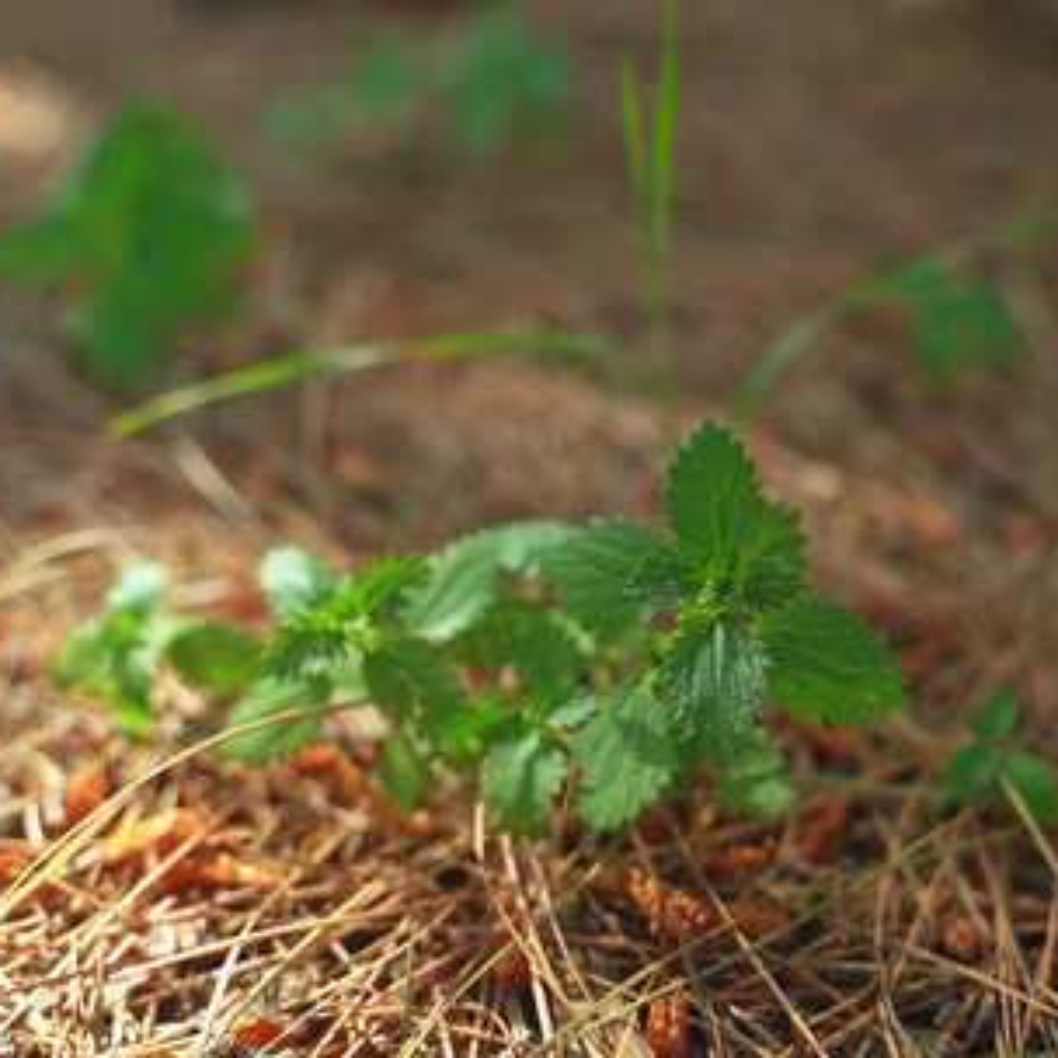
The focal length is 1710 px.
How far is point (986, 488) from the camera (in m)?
0.433
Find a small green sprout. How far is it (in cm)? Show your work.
Location: (537, 656)
Edges: (57, 669), (885, 649)
Size in pixels = √((885 - 57)² + (669 - 649)²) = 828 px
True size ≈ 14.5 cm
Distance = focal length × true size / size in pixels = 1710 × 14.5 / 828 = 29.9 cm
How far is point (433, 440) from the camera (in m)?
0.424
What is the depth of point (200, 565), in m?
0.379
